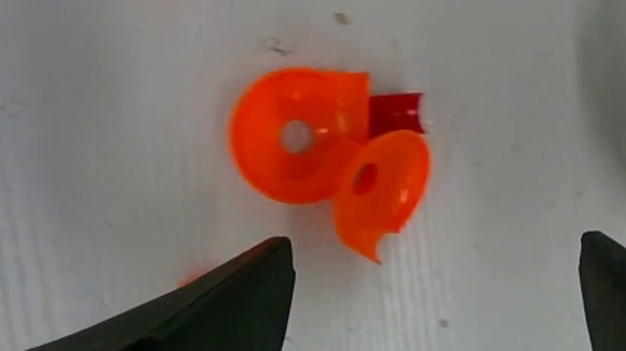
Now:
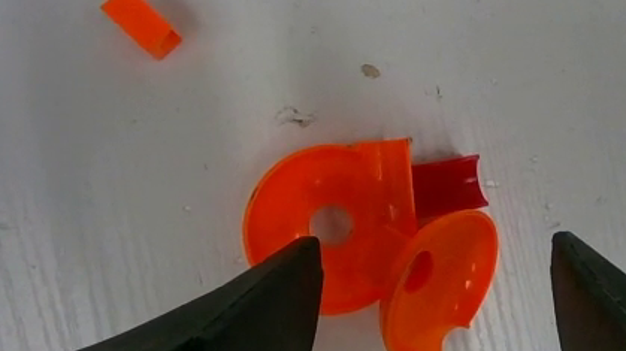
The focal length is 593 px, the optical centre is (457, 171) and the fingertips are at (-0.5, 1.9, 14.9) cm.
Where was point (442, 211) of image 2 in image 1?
[389, 132]
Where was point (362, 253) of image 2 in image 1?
[321, 159]
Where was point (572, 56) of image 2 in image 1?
[505, 29]
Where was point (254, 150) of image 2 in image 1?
[241, 67]
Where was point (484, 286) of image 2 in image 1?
[415, 203]
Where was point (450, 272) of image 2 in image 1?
[390, 186]
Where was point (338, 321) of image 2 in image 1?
[298, 209]
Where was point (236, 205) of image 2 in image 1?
[222, 110]
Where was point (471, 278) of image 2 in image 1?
[406, 195]
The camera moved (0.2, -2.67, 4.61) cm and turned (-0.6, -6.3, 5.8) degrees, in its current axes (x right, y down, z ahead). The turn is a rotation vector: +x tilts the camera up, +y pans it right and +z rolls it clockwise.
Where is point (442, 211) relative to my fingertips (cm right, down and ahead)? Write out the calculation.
Same point in image 1: (389, 132)
Lens distortion: small
With the camera's turn undone = (389, 132) rotated by (0.6, 6.3, -5.8) degrees = (450, 130)
Disparity in y = 130 − 211 = -81 px
Pixels from centre = 130 − 171 = -41 px
Depth = (focal length × move down − pixels from centre × move ahead) / disparity = (593 × (-2.67) − (-41) × 4.61) / (-81) = (-1583.31 − (-189.01)) / (-81) = -1394.3 / (-81) = 17.2 cm
Right of the camera = (x − centre x) × depth / focal length = (442 − 457) × 17.2 / 593 = -0.4 cm
Down from the camera = (y − centre y) × depth / focal length = (211 − 171) × 17.2 / 593 = 1.2 cm
Offset = (right, down, depth) − fingertips = (-0.4, 1.2, 17.2) − (-0.5, 1.9, 14.9) = (0.1, -0.7, 2.3) cm
Between the fingers? no
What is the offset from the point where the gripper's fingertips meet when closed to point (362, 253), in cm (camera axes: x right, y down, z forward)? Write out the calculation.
Same point in image 1: (321, 159)
Lens distortion: small
With the camera's turn undone = (321, 159) rotated by (0.6, 6.3, -5.8) degrees = (387, 163)
Disparity in y = 163 − 253 = -90 px
Pixels from centre = 163 − 171 = -8 px
Depth = (focal length × move down − pixels from centre × move ahead) / disparity = (593 × (-2.67) − (-8) × 4.61) / (-90) = (-1583.31 − (-36.88)) / (-90) = -1546.43 / (-90) = 17.2 cm
Right of the camera = (x − centre x) × depth / focal length = (362 − 457) × 17.2 / 593 = -2.8 cm
Down from the camera = (y − centre y) × depth / focal length = (253 − 171) × 17.2 / 593 = 2.4 cm
Offset = (right, down, depth) − fingertips = (-2.8, 2.4, 17.2) − (-0.5, 1.9, 14.9) = (-2.3, 0.5, 2.3) cm
Between the fingers? no
